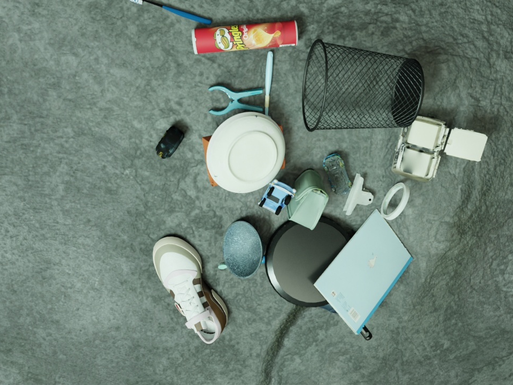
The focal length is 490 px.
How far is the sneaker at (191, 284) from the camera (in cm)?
119.4
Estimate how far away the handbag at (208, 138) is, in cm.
109.1
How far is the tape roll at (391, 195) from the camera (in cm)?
115.7
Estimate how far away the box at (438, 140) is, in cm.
110.7
